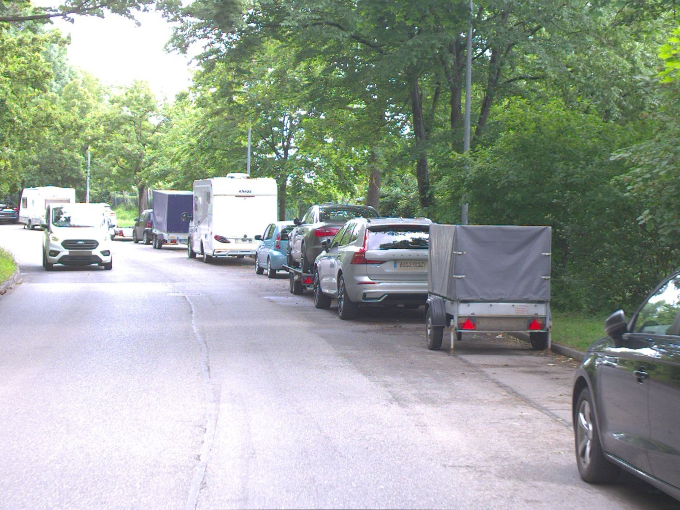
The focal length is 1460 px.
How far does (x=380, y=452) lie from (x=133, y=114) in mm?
70305

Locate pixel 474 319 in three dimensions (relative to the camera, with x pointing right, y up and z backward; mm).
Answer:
(1595, -761, -17326)

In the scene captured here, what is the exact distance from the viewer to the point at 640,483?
8.59 meters

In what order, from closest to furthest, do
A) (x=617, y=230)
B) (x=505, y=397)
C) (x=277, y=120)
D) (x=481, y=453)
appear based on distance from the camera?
(x=481, y=453) < (x=505, y=397) < (x=617, y=230) < (x=277, y=120)

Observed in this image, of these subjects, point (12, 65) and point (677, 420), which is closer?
point (677, 420)

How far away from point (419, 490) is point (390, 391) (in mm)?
5026

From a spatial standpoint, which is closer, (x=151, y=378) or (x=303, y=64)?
(x=151, y=378)

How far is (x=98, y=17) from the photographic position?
2699 centimetres

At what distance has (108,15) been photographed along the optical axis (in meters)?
31.0

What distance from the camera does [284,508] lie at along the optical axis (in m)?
8.06

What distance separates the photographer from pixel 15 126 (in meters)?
40.1

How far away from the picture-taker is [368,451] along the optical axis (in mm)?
10101

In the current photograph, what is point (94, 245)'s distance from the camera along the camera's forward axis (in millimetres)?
43292

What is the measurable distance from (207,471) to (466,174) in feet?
62.4

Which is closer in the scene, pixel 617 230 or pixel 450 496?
pixel 450 496

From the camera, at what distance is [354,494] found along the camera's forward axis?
833cm

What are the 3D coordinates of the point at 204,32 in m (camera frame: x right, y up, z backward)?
(-3.11, 5.07, -33.37)

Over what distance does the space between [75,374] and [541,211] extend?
1033cm

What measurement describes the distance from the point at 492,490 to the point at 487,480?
0.44 meters

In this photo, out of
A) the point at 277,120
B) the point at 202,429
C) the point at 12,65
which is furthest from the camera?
the point at 277,120

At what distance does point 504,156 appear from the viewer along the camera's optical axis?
28060 mm

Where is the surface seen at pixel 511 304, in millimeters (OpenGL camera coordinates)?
(2033, -591, -17338)

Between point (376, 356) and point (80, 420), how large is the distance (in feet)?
20.4
